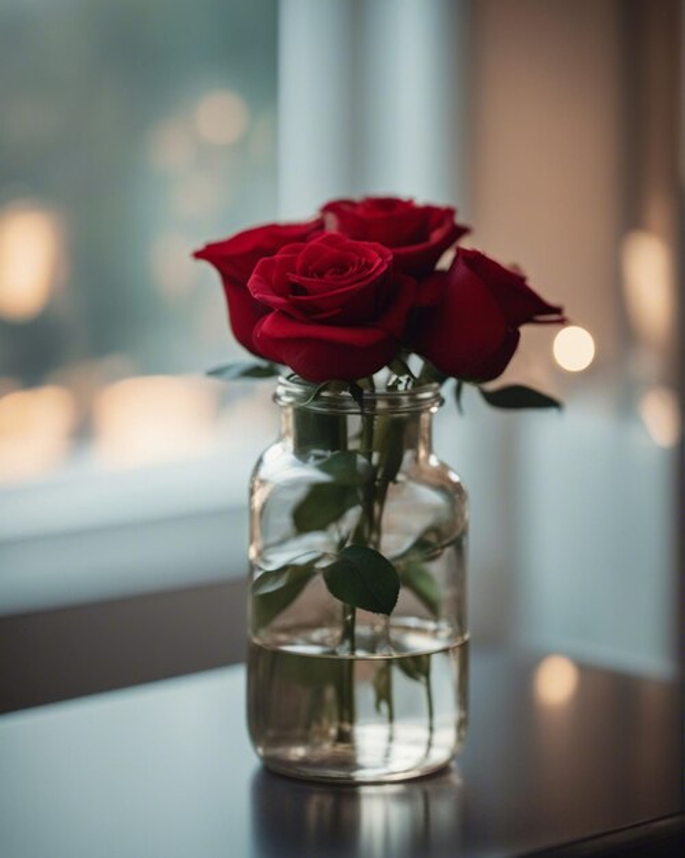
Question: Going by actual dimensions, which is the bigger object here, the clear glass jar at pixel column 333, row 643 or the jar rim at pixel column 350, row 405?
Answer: The clear glass jar comes out bigger.

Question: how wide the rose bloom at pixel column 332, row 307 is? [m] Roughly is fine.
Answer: I'd say 0.06 meters.

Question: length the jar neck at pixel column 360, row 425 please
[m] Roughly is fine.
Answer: That's around 0.07 meters.

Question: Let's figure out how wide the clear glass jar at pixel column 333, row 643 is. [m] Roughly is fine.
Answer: 0.09 meters wide.

